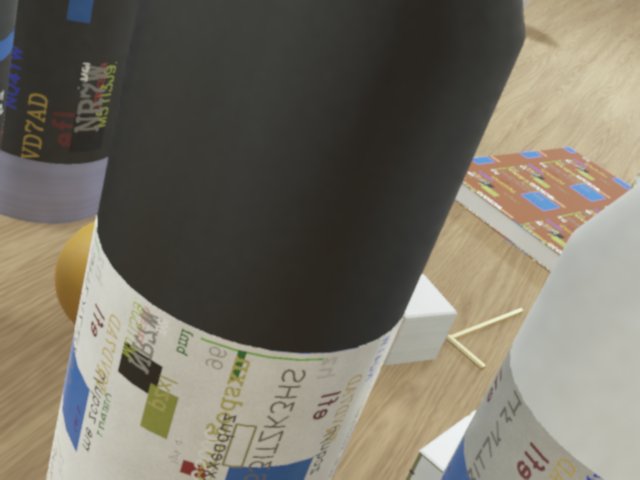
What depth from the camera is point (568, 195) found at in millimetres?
709

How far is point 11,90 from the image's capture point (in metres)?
0.433

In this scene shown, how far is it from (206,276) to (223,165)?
2.7cm

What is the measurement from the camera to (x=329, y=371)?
0.203 metres

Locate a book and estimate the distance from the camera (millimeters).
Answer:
[538, 197], 685 millimeters

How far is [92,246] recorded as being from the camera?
216mm

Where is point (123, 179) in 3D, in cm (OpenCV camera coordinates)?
(-4.5, -1.4, 19.2)

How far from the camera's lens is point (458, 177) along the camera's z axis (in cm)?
19.1

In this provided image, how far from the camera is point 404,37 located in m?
0.155

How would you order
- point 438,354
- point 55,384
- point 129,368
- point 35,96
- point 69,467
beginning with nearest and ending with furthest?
1. point 129,368
2. point 69,467
3. point 55,384
4. point 35,96
5. point 438,354

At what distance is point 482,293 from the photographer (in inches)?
22.04

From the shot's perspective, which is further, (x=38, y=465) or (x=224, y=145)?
(x=38, y=465)

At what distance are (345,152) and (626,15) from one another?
1675 mm

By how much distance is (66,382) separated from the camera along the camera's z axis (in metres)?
0.240

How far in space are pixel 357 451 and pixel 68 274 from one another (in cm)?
16.0

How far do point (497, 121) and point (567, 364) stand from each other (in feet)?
2.295

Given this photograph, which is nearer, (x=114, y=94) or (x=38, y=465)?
(x=38, y=465)

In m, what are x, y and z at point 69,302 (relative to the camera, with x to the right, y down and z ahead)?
(-0.116, 0.029, 0.385)
